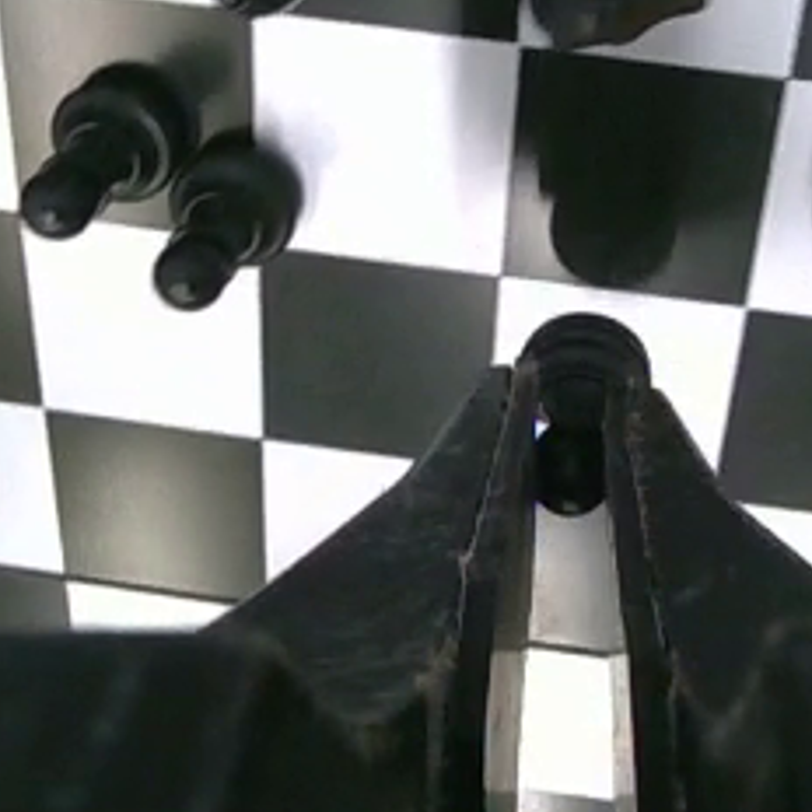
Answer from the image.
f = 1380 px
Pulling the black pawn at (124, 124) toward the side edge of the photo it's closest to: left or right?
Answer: Left
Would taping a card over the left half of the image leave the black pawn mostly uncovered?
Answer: No
